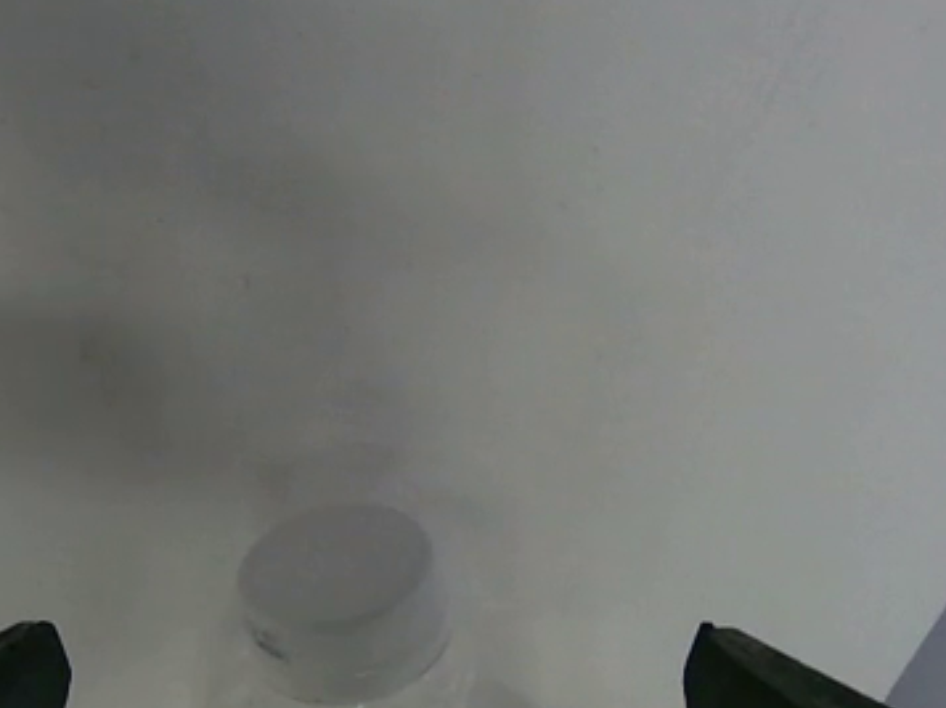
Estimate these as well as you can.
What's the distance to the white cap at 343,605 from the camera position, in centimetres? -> Somewhere near 25.6 cm.
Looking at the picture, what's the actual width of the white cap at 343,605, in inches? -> Around 2.0 in across.
